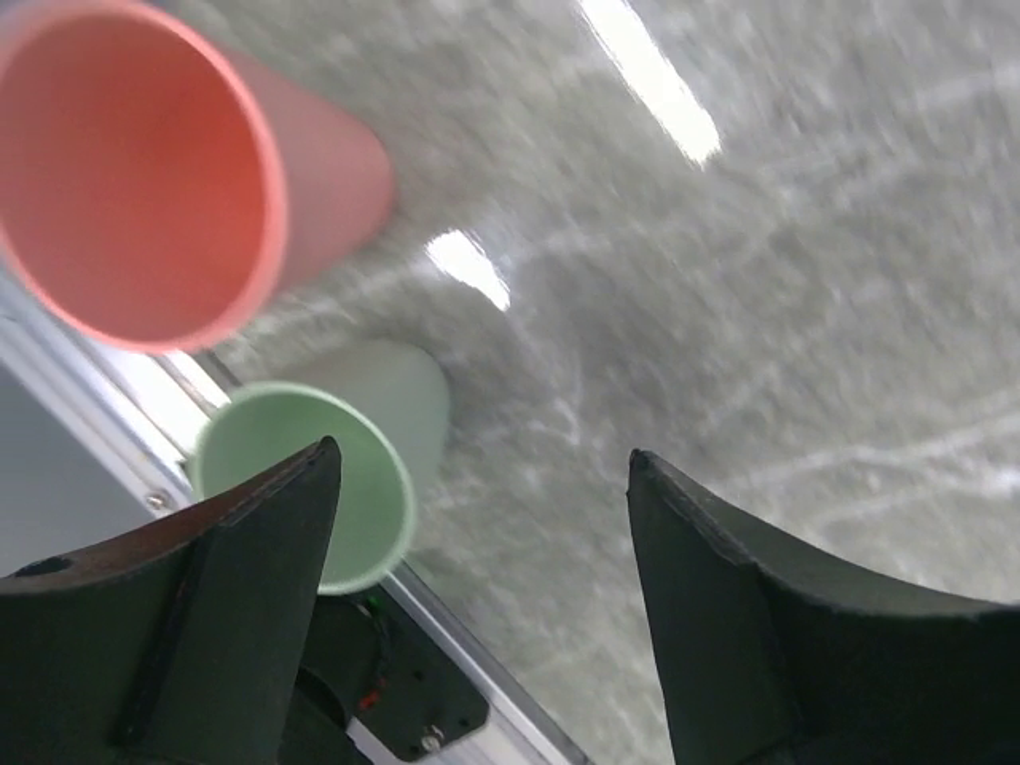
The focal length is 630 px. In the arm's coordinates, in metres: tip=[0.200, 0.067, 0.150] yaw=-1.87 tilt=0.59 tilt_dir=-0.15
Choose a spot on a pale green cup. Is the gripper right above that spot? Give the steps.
Pale green cup: pixel (380, 394)
Where the gripper would land: (528, 333)
Offset right in the picture ≈ -0.044 m
Offset up in the picture ≈ -0.004 m
Picture right, in the arm's axes = (cos(yaw), sin(yaw)) = (cos(-1.87), sin(-1.87)) = (-0.295, -0.956)
Picture up, in the arm's axes = (-sin(yaw), cos(yaw)) = (0.956, -0.295)
Move = offset right · picture right + offset up · picture up = -0.044 · (-0.295, -0.956) + (-0.004) · (0.956, -0.295) = (0.009, 0.043) m
Goal = tip + move = (0.200, 0.067) + (0.009, 0.043) = (0.209, 0.110) m
Distance to move = √(0.009² + 0.043²) = 0.044 m
Lined up (within 0.02 m)? 0.044 ≥ 0.02, so no
